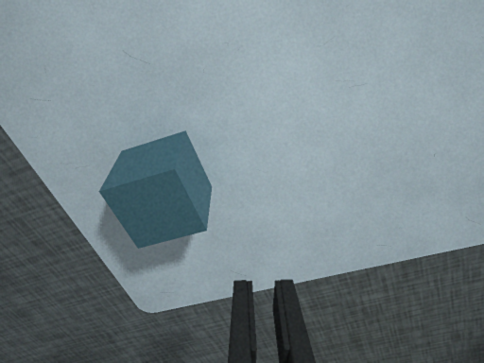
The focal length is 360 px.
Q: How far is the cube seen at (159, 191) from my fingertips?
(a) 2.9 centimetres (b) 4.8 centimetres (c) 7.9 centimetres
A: (c)
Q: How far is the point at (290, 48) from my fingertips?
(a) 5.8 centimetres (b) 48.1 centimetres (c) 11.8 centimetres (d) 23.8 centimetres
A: (c)
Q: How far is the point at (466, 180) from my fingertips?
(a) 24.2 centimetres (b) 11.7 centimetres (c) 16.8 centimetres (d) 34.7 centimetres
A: (c)
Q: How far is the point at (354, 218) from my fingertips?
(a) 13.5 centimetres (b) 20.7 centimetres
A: (a)
